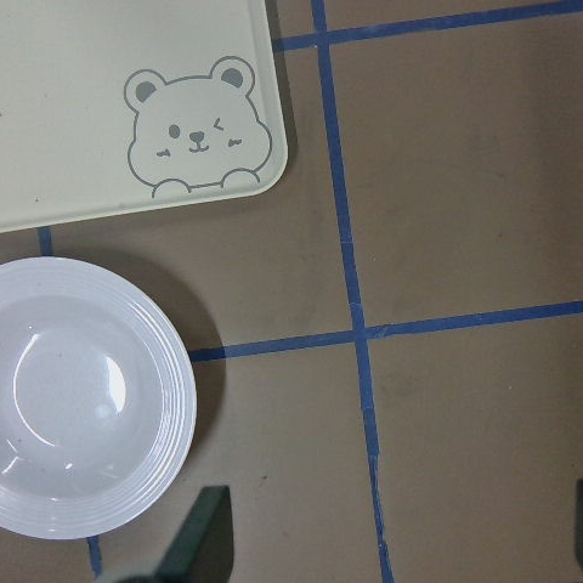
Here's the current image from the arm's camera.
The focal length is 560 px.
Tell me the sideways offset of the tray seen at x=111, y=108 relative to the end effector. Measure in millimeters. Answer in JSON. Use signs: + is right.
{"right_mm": -210}

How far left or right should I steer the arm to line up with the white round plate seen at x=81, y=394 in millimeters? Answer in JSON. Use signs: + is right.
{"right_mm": -242}

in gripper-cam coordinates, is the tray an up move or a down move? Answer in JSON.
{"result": "up"}

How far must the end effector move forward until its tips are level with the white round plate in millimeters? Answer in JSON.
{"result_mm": 302}

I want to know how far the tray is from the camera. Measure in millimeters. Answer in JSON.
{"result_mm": 451}

